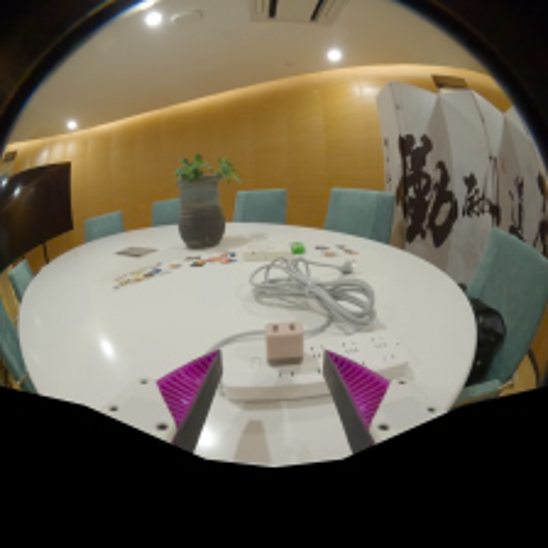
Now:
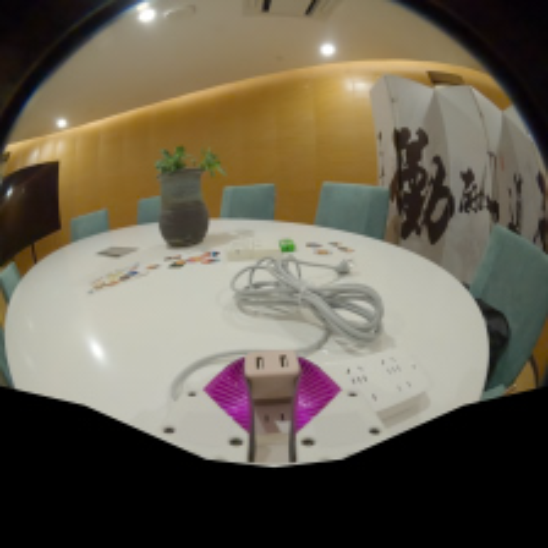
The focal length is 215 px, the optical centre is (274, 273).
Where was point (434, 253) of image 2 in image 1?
[438, 256]
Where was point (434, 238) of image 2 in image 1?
[438, 241]
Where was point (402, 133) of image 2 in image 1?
[407, 140]
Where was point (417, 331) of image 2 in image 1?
[407, 320]
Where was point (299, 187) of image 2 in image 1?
[310, 191]
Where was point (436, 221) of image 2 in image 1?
[441, 224]
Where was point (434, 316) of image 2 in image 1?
[424, 309]
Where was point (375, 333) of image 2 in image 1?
[369, 319]
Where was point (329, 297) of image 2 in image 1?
[331, 289]
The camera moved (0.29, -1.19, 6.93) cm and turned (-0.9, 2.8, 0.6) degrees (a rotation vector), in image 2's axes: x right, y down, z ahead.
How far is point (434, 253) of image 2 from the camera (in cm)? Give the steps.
Match in image 1: (438, 256)
Lens distortion: too large to triangulate
Depth by eye ≈ 119.7 cm
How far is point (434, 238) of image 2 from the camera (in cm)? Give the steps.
Match in image 1: (438, 241)
Lens distortion: too large to triangulate
Depth by eye ≈ 115.5 cm
